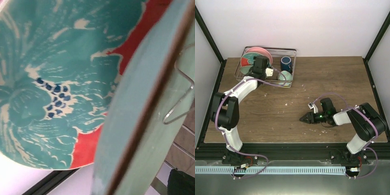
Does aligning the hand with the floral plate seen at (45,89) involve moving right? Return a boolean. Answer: False
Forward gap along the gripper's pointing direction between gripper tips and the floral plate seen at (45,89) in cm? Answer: 7.2cm
